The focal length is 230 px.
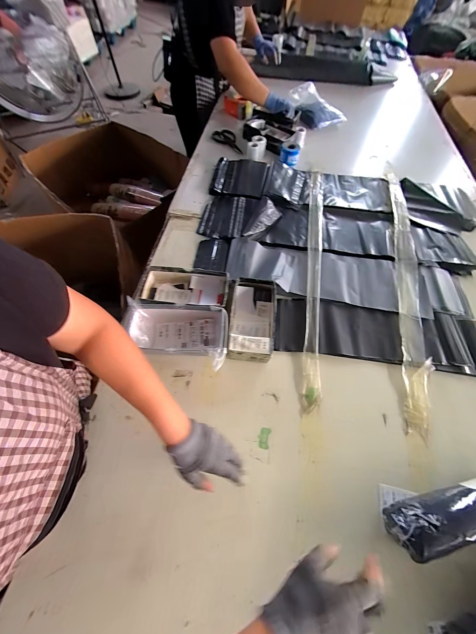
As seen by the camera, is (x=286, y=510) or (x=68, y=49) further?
(x=68, y=49)

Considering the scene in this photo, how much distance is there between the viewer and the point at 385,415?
0.53m

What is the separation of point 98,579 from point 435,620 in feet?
1.86

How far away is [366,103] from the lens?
1.01 metres

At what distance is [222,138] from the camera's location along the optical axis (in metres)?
0.92

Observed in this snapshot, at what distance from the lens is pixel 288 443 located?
0.49 metres

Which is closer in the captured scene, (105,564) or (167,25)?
(105,564)

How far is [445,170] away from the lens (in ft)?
3.01

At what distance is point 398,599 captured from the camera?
384 mm

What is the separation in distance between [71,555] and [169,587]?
6.88 inches

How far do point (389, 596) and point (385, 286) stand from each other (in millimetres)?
657

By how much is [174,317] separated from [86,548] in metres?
0.46

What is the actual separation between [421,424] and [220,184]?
94.1 centimetres

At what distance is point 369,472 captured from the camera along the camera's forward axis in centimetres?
47.2

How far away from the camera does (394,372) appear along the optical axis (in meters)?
0.57

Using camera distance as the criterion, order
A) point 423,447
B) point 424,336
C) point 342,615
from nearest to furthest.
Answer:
point 342,615, point 423,447, point 424,336

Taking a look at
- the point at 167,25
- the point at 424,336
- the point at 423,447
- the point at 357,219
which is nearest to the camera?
the point at 423,447

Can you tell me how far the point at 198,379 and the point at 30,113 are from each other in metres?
1.77

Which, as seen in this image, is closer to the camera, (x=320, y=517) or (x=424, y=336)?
(x=320, y=517)

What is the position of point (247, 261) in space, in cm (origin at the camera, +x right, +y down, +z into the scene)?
(2.8, -16.5, 68.1)

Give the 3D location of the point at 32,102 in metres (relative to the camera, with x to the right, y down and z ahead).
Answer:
(-1.189, -1.245, 1.327)

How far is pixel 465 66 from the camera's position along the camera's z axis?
977 millimetres

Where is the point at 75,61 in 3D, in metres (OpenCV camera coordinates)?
(-0.902, -1.418, 1.266)
